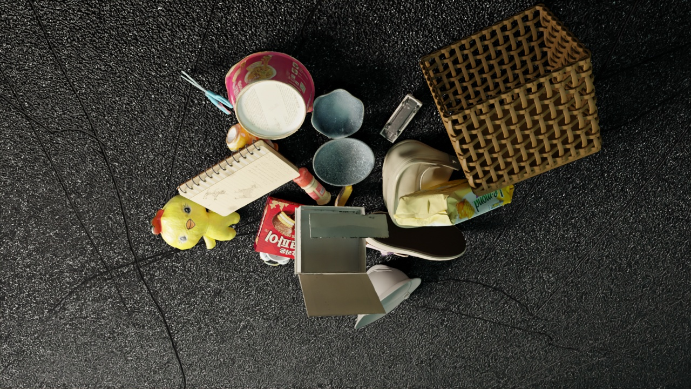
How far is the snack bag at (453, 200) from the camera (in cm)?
106.9
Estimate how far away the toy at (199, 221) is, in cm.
119.0
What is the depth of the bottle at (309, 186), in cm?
117.8
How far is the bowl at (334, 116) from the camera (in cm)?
102.7
